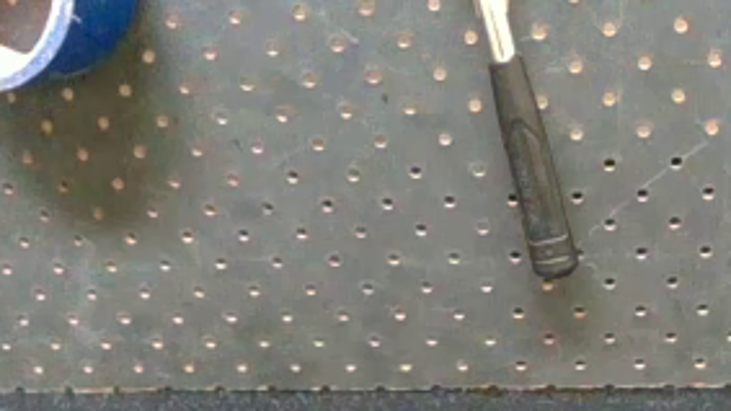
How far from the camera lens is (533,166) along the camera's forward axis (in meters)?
0.32

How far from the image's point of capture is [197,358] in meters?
0.41

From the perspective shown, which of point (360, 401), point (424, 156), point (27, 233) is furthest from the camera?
point (27, 233)

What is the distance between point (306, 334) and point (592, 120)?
0.527 ft

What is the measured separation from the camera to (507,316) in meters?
0.35

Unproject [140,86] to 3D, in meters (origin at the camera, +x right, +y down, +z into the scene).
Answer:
(-0.090, -0.047, 0.364)

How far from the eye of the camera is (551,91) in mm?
318

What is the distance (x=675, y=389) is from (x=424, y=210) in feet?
0.43

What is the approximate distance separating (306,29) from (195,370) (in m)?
0.17

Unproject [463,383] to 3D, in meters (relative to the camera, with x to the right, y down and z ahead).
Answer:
(0.044, 0.080, 0.371)

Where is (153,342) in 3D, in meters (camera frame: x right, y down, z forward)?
(-0.099, 0.066, 0.411)

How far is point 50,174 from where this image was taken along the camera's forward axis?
39.1 centimetres

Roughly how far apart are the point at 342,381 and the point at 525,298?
0.317 ft

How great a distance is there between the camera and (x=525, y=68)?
1.042ft

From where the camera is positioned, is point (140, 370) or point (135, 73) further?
point (140, 370)

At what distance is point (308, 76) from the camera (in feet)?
1.11

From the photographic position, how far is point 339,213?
359 millimetres

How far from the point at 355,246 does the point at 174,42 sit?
0.352 feet

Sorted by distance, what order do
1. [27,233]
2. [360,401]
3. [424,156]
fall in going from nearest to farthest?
[424,156]
[360,401]
[27,233]

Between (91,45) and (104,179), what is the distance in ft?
0.22

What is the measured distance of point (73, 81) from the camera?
1.213ft

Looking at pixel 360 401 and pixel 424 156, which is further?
pixel 360 401

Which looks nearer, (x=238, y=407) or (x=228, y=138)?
(x=228, y=138)
